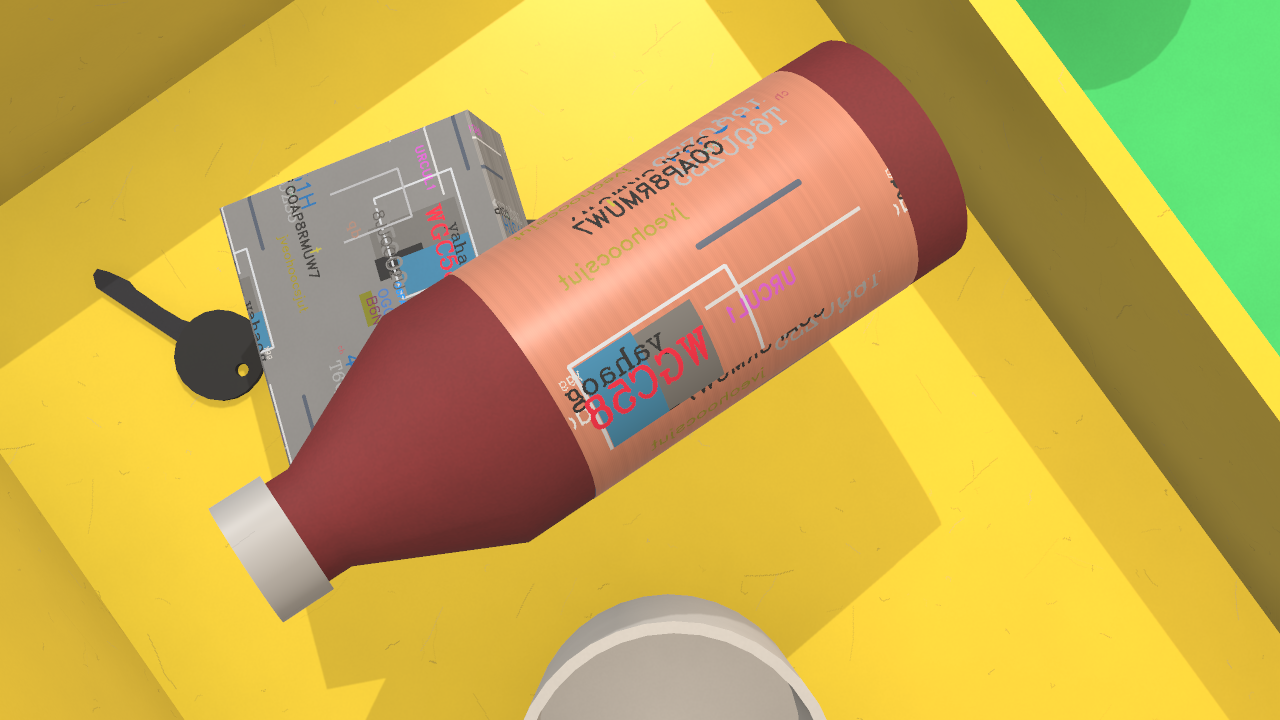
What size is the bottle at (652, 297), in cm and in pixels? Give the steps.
True span ~ 18.0 cm
Opposite edges: (246, 568), (926, 115)
Span in pixels = sqrt((926 - 246)**2 + (568 - 115)**2) = 817 px
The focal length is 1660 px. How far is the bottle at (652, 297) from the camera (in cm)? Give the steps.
Distance = focal length * true span / span in pixels = 1660 * 18.0 / 817 = 36.6 cm
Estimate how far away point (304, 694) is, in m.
0.496
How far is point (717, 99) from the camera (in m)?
0.507
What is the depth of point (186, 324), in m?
0.500
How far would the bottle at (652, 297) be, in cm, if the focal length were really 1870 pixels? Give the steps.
Distance = focal length * true span / span in pixels = 1870 * 18.0 / 817 = 41.2 cm
